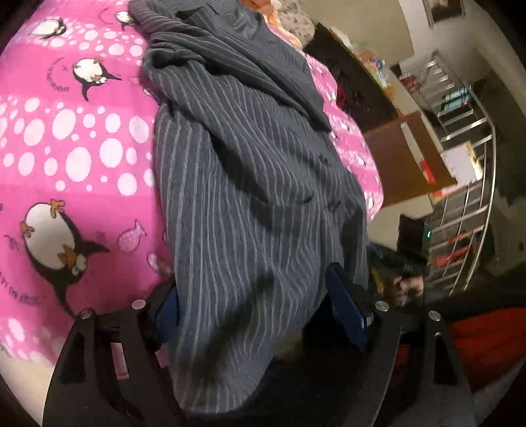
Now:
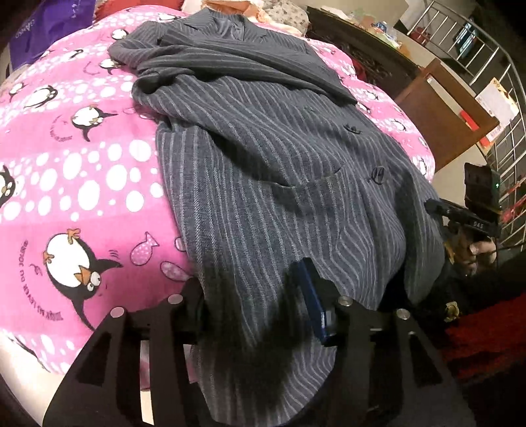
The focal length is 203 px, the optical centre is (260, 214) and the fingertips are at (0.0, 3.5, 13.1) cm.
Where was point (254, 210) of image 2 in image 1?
[235, 218]
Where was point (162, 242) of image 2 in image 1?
[149, 233]
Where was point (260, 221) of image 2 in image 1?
[240, 230]
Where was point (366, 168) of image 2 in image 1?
[326, 197]
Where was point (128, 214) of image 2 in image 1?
[119, 196]
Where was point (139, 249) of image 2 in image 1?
[126, 236]
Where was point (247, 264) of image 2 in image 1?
[226, 265]
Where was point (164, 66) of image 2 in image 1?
[182, 46]
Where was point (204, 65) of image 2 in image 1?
[218, 60]
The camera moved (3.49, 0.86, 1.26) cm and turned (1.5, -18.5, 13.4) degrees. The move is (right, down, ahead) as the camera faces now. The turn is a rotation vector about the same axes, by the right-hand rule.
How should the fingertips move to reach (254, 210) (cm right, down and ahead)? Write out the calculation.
Same point in image 1: (235, 218)
Lens distortion: small
Without the rotation = (235, 218) rotated by (-1.5, 18.5, -13.4) degrees = (303, 221)
Disparity in x = 303 - 254 = 49 px
Pixels from centre = 303 - 260 = 43 px
Depth = (focal length * move right - pixels from centre * move ahead) / disparity = (203 * 3.49 - 43 * 1.26) / 49 = (708.47 - 54.18) / 49 = 654.29 / 49 = 13.4 cm
Right of the camera = (x - centre x) * depth / focal length = (254 - 260) * 13.4 / 203 = -0.4 cm
Down from the camera = (y - centre y) * depth / focal length = (210 - 214) * 13.4 / 203 = -0.3 cm
From the fingertips = (right, down, depth) - fingertips = (-0.4, -0.3, 13.4) - (0.0, 3.5, 13.1) = (-0.4, -3.8, 0.3) cm
Between the fingers? no
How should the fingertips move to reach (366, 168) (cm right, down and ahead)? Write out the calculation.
Same point in image 1: (326, 197)
Lens distortion: too large to triangulate
Depth by eye ≈ 19.3 cm
Right of the camera ≈ 11.5 cm
Down from the camera ≈ -4.9 cm
From the fingertips = (right, down, depth) - fingertips = (11.5, -4.9, 19.3) - (0.0, 3.5, 13.1) = (11.5, -8.4, 6.2) cm
Between the fingers? no
